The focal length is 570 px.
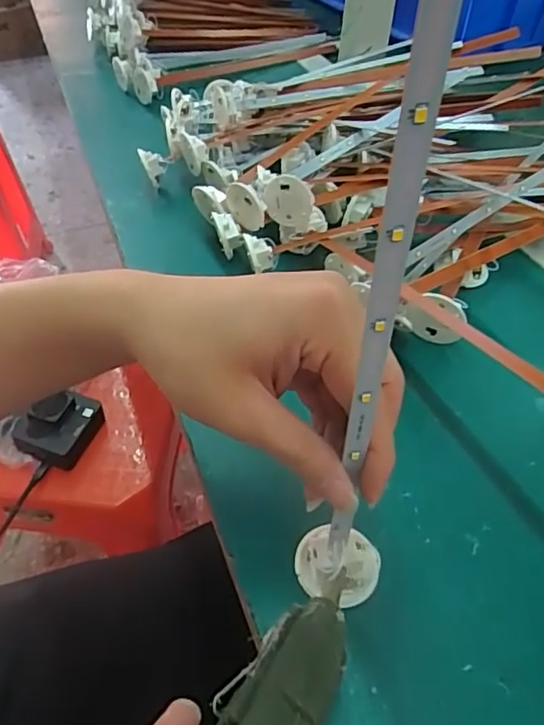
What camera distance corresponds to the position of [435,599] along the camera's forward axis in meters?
0.285

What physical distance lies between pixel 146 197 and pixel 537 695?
1.465 feet

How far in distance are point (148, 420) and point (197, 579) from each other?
0.840 ft

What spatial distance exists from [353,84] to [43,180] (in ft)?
5.898

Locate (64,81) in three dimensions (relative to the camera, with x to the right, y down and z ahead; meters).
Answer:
(-0.275, -0.373, 0.711)

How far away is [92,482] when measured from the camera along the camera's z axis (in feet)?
2.028

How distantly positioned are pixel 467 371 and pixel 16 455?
482 millimetres

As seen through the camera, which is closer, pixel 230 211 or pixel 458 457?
pixel 458 457

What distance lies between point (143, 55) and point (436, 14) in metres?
0.658

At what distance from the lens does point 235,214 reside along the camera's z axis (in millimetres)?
432

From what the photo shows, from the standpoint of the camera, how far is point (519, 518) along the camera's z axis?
0.312m

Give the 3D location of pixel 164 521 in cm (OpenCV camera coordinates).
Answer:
(-12.1, 17.4, 64.7)

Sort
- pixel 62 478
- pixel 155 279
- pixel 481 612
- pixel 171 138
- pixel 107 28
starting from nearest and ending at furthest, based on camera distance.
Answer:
pixel 155 279 < pixel 481 612 < pixel 171 138 < pixel 62 478 < pixel 107 28

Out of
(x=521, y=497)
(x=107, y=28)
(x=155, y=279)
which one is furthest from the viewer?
(x=107, y=28)

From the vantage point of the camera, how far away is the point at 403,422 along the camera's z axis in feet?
1.133

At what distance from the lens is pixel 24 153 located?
6.868 feet

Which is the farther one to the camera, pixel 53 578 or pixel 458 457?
pixel 53 578

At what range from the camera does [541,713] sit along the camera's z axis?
0.256m

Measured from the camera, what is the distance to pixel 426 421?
349mm

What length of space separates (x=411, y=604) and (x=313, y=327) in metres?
0.154

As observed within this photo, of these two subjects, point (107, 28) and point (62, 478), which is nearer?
point (62, 478)

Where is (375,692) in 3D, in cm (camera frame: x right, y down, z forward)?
(4.3, 13.8, 25.9)

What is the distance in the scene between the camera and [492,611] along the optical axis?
0.925 ft
